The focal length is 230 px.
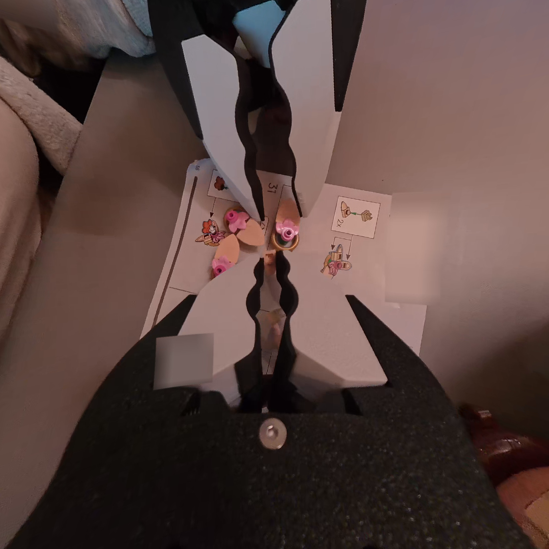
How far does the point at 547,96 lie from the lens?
0.162 meters

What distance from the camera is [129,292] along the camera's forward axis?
0.534 feet

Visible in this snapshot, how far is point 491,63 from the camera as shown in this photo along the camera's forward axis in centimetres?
17.0

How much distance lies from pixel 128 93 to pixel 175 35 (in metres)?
0.120

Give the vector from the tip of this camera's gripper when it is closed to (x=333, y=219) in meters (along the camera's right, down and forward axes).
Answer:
(0.043, -0.028, 0.017)

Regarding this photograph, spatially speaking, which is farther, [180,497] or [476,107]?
[476,107]

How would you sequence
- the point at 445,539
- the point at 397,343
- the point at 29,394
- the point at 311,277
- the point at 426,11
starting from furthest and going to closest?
the point at 426,11
the point at 29,394
the point at 311,277
the point at 397,343
the point at 445,539

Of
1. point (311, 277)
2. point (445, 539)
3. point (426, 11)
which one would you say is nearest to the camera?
point (445, 539)

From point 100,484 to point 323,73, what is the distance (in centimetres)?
15.2

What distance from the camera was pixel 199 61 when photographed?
0.111 m

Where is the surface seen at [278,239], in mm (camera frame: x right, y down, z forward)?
(2, -24, 157)

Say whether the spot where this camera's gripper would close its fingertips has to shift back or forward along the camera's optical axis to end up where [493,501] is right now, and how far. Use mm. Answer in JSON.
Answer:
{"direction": "back", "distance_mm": 100}

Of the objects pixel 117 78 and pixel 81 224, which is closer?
pixel 81 224

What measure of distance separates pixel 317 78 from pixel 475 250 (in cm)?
14.0

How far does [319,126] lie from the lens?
11.3cm

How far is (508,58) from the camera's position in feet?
0.557

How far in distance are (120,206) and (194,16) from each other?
12.6 cm

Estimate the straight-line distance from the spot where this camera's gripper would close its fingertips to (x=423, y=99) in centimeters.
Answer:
16.5

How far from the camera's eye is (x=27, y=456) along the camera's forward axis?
5.84 inches

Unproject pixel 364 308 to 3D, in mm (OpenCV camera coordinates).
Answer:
(34, 13, 88)

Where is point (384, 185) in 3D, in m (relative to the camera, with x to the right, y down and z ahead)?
(0.077, -0.062, 0.162)

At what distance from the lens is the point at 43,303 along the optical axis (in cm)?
16.6

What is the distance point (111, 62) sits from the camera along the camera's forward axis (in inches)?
7.86

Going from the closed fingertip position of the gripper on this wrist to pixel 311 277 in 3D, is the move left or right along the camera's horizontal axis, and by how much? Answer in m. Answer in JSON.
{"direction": "right", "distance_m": 0.018}

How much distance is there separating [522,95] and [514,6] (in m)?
0.080

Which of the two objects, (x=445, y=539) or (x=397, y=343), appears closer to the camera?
(x=445, y=539)

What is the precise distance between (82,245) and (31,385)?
0.101 metres
